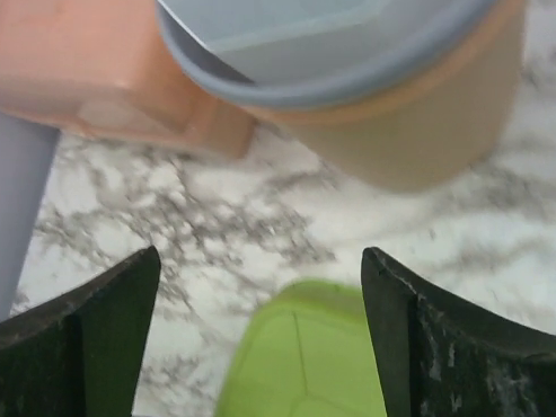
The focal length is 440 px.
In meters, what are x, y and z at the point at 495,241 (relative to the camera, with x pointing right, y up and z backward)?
(0.208, -0.032, -0.423)

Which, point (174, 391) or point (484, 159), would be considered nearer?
point (484, 159)

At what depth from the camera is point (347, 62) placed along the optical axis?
22.0 centimetres

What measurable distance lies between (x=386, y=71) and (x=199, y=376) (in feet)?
1.47

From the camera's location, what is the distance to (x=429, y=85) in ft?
0.78

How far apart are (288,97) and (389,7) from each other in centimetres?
6.7

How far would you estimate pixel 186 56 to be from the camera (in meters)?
0.28

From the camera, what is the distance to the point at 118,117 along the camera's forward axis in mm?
481

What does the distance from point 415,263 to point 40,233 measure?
61.3 cm

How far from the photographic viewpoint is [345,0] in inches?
16.60

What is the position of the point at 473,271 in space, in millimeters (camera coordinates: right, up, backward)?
(188, -60, -426)

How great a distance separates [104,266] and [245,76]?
48.4 cm

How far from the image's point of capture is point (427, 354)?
7.9 cm

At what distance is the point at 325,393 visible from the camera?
1.264 feet

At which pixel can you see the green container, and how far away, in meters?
(306, 387), 0.395 meters

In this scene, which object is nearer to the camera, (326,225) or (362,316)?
(362,316)

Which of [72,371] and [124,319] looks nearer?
[72,371]

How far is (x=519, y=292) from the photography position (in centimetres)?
40.5
